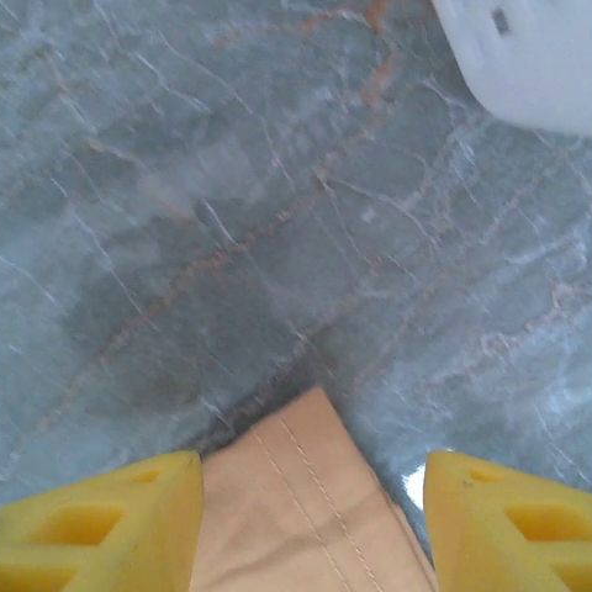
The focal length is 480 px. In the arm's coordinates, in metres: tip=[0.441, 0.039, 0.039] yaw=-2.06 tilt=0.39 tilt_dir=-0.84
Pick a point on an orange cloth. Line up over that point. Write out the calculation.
Orange cloth: at (300, 517)
Going straight down, the gripper lands at: (301, 431)
Offset right in the image ≈ -0.001 m
Offset up in the image ≈ -0.022 m
Image right, in the arm's axes = (cos(yaw), sin(yaw)) = (cos(-2.06), sin(-2.06)) = (-0.470, -0.883)
Image up, in the arm's axes = (-sin(yaw), cos(yaw)) = (0.883, -0.470)
Move = offset right · image right + offset up · image up = -0.001 · (-0.470, -0.883) + (-0.022) · (0.883, -0.470) = (-0.019, 0.011) m
Target = tip + move = (0.441, 0.039) + (-0.019, 0.011) = (0.422, 0.050) m
Length of the move = √((-0.019)² + 0.011²) = 0.022 m
Lined up before the move (within 0.02 m)? 0.022 ≥ 0.02, so no
